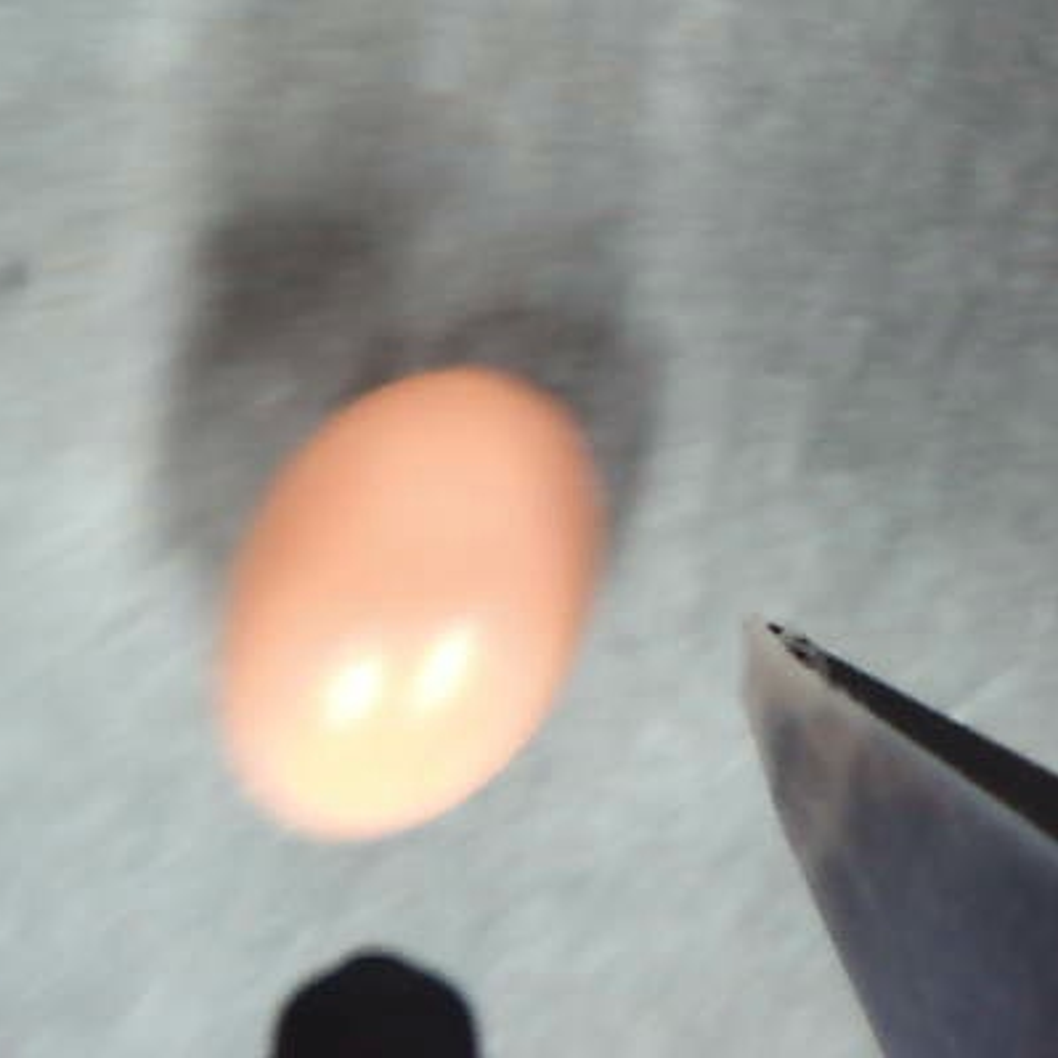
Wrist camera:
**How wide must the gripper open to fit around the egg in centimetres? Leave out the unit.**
4.2

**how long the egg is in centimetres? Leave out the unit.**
6.0

